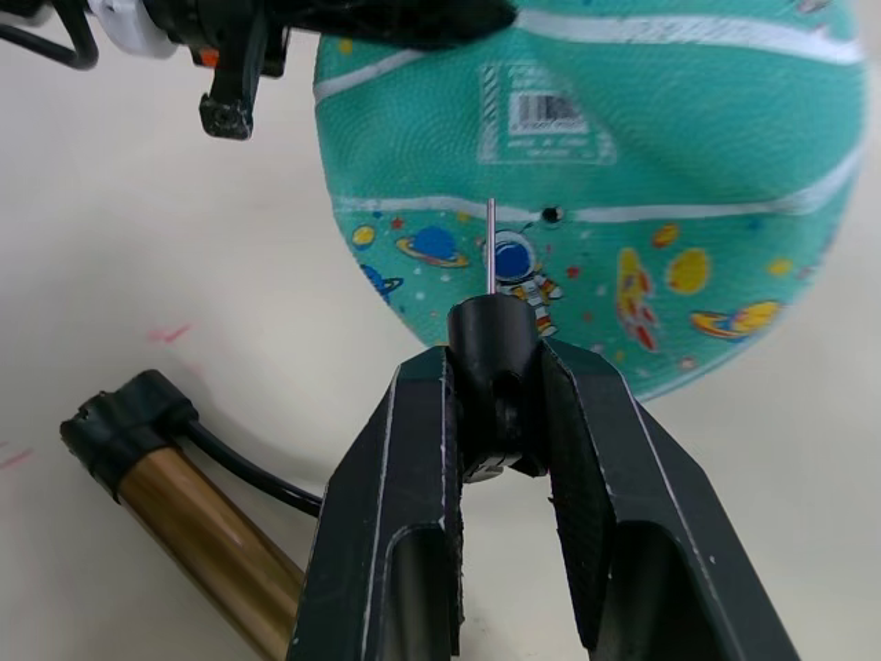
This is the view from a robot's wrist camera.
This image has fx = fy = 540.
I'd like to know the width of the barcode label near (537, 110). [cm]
1.1 cm
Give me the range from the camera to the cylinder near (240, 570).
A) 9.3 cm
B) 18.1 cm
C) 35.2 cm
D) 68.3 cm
B
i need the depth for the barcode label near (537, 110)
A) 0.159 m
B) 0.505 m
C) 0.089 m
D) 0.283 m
A
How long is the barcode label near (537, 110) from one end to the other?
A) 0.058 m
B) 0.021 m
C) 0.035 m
B
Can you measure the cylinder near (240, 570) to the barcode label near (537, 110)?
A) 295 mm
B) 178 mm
B
